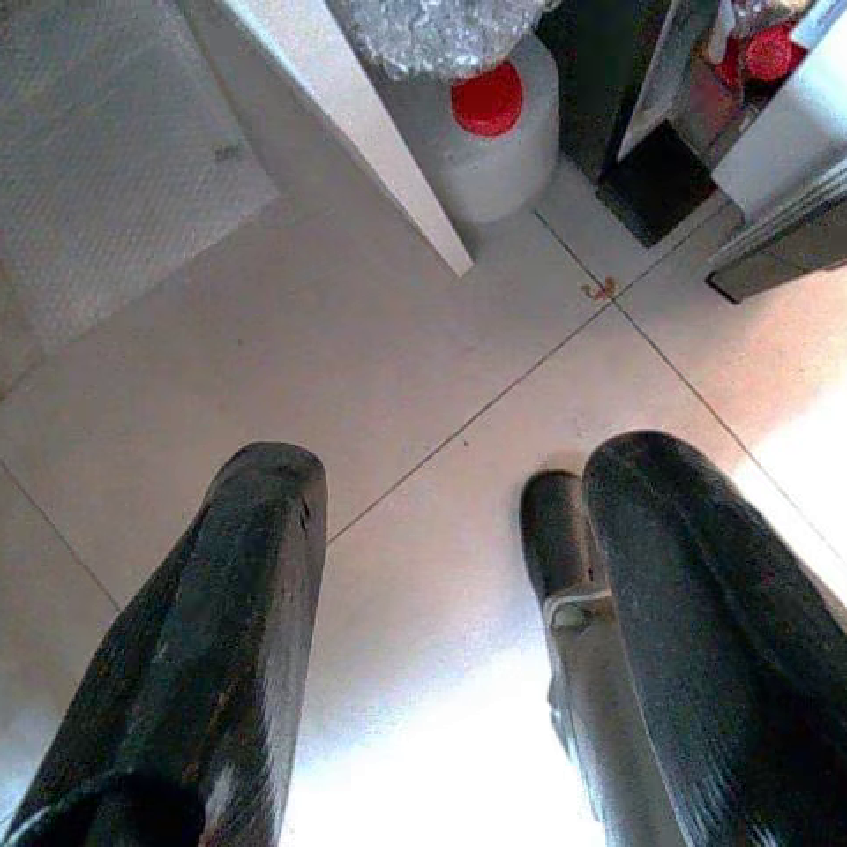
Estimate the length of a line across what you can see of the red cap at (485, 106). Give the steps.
Real span ≈ 4.5 cm
Opposite edges: (455, 119), (523, 90)
Span in pixels = √((523 - 455)² + (119 - 90)²) = 74 px
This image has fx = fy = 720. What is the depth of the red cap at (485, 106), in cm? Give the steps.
Depth = focal length · real span / span in pixels = 720 · 4.5 / 74 = 43.8 cm
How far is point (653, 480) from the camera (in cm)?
8.4
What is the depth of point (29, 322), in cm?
69.3
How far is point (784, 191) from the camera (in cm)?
40.8
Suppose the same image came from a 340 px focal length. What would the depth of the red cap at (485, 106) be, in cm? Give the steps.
Depth = focal length · real span / span in pixels = 340 · 4.5 / 74 = 20.7 cm
